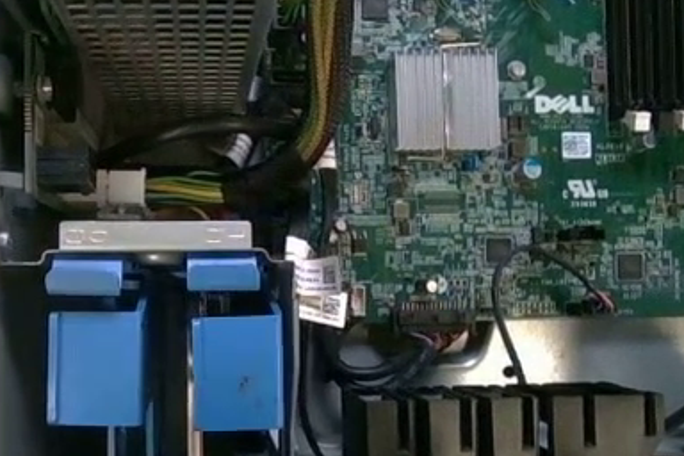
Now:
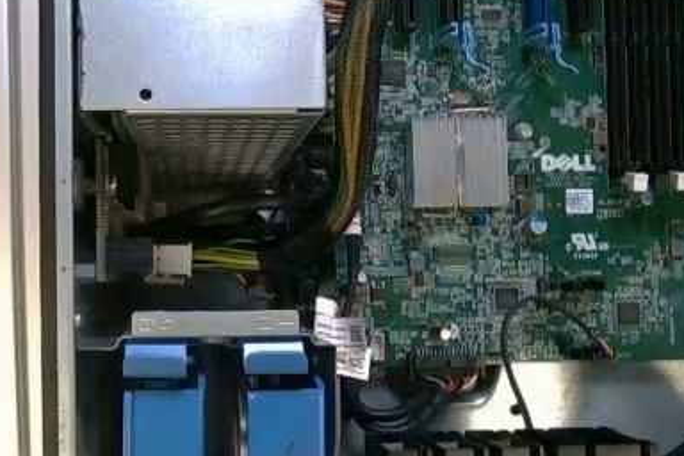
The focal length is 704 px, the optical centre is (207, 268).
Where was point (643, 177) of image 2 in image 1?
[646, 116]
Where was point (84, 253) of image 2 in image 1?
[10, 160]
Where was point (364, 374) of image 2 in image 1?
[339, 322]
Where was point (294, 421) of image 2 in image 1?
[248, 352]
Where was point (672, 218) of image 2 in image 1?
[677, 163]
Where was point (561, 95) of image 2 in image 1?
[557, 31]
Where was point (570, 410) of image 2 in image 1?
[567, 371]
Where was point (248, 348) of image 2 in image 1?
[192, 263]
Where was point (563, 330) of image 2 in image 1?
[560, 284]
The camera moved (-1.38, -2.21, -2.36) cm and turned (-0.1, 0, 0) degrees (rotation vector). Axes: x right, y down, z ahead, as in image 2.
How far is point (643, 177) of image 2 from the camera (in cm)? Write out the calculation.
Match in image 1: (646, 116)
Lens distortion: small
With the camera's turn undone = (646, 116) rotated by (0.1, 0, 0) degrees = (646, 115)
Shift in y = 115 − 177 = -62 px
Pixels from centre = 115 − 268 = -153 px
Depth = (focal length × move down − pixels from centre × move ahead) ÷ shift = (704 × (-2.21) − (-153) × (-2.36)) ÷ (-62) = (-1555.84 − 361.08) ÷ (-62) = -1916.92 ÷ (-62) = 30.9 cm
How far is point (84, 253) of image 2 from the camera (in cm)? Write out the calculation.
Match in image 1: (10, 160)
Lens distortion: small
With the camera's turn undone = (10, 160) rotated by (0.1, 0, 0) degrees = (10, 159)
Shift in y = 159 − 253 = -94 px
Pixels from centre = 159 − 268 = -109 px
Depth = (focal length × move down − pixels from centre × move ahead) ÷ shift = (704 × (-2.21) − (-109) × (-2.36)) ÷ (-94) = (-1555.84 − 257.24) ÷ (-94) = -1813.08 ÷ (-94) = 19.3 cm
